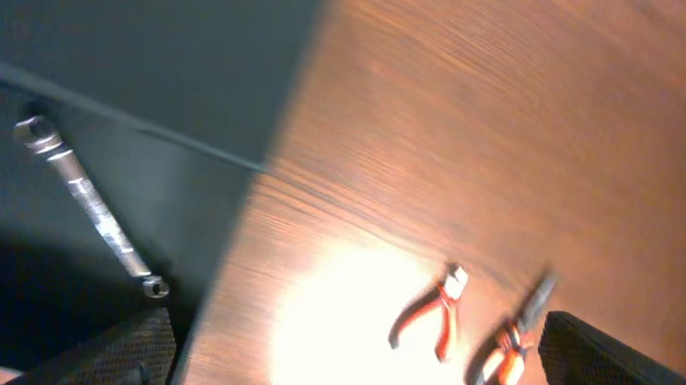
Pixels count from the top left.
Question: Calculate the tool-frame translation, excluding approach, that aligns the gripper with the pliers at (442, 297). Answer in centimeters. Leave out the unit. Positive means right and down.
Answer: (+8.9, +20.0)

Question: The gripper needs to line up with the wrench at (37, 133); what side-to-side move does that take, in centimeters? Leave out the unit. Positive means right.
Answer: -23.7

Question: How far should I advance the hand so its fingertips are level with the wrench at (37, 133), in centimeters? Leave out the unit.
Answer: 19.7

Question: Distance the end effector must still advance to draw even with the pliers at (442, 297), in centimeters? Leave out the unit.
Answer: 24.8

